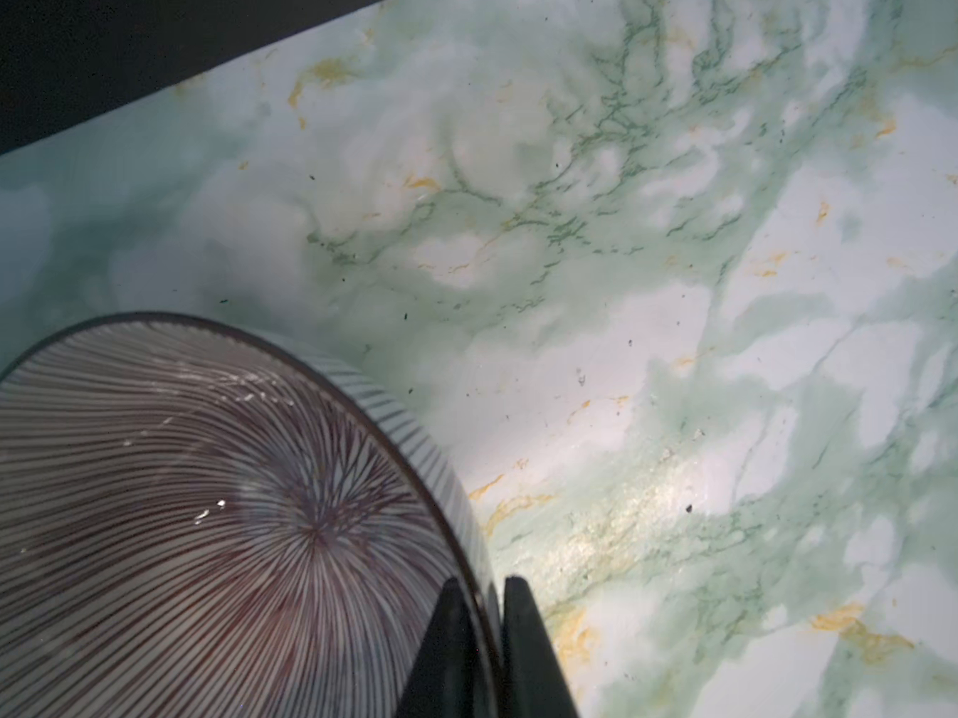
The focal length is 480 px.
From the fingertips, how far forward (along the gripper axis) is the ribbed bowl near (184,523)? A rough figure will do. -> 3 cm
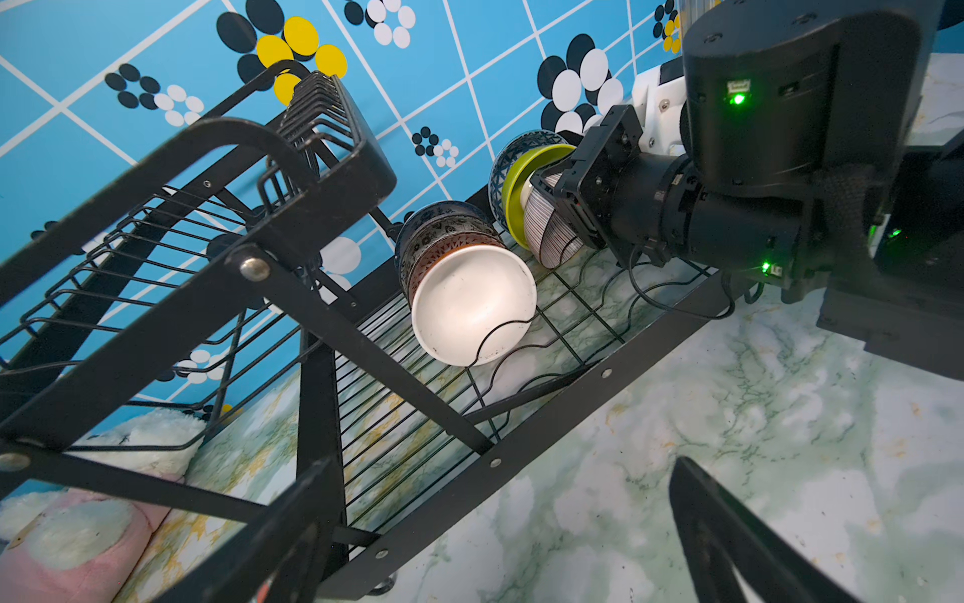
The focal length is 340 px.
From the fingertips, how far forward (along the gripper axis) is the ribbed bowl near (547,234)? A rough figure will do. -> 24 cm
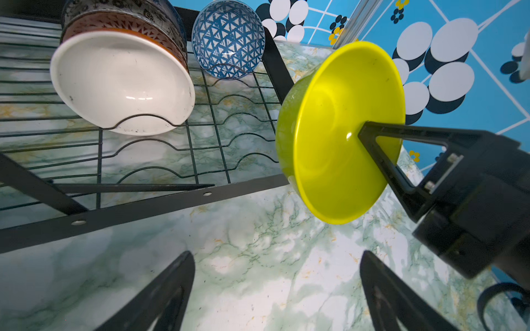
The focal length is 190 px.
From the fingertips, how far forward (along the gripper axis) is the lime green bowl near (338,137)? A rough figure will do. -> 10 cm
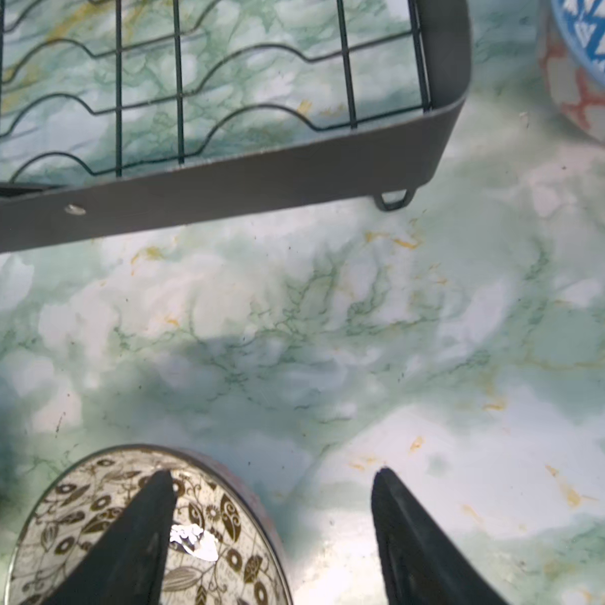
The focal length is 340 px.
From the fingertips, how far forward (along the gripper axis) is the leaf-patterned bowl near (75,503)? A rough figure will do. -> 3 cm
